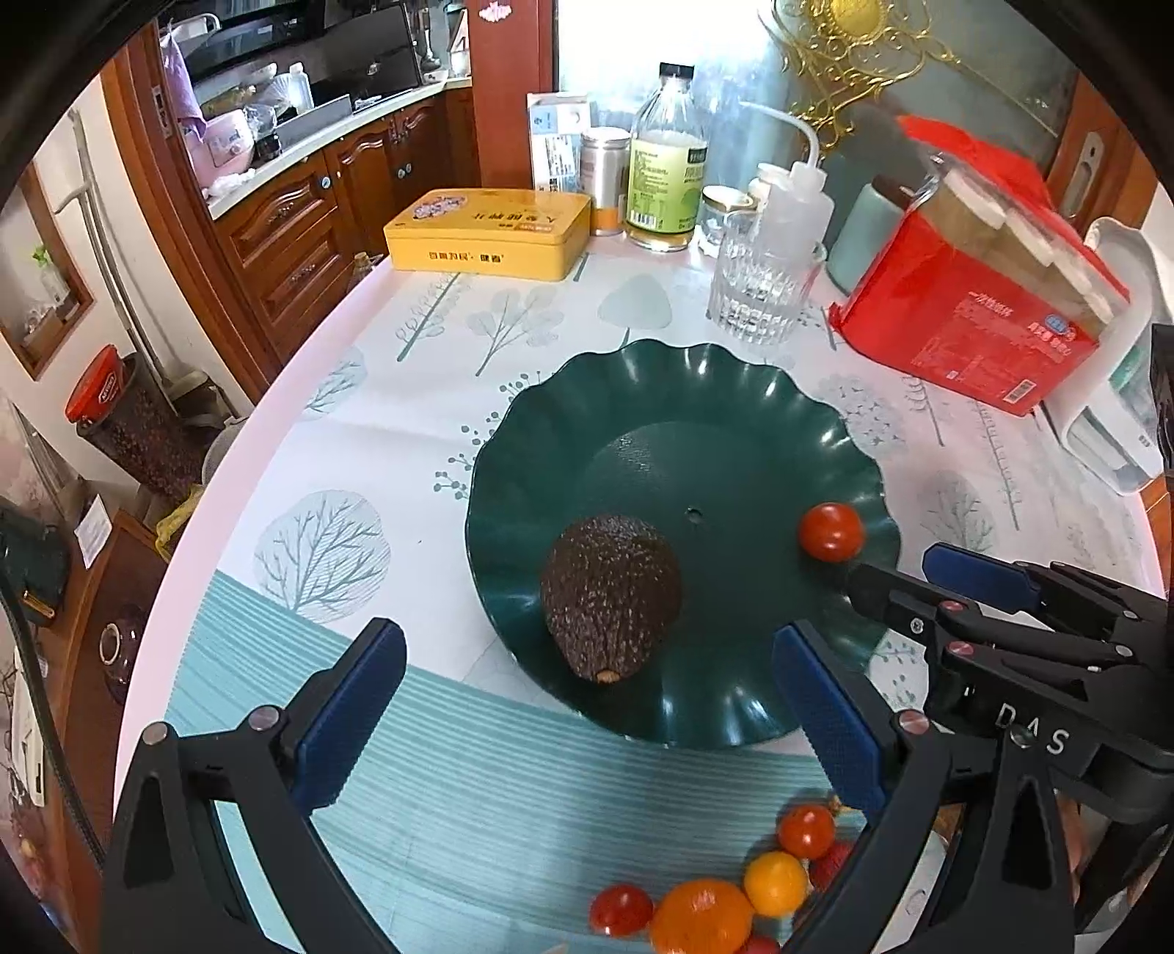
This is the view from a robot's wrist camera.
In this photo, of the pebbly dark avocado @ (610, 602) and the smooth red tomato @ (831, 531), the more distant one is the smooth red tomato.
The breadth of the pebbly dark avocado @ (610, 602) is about 58 mm.
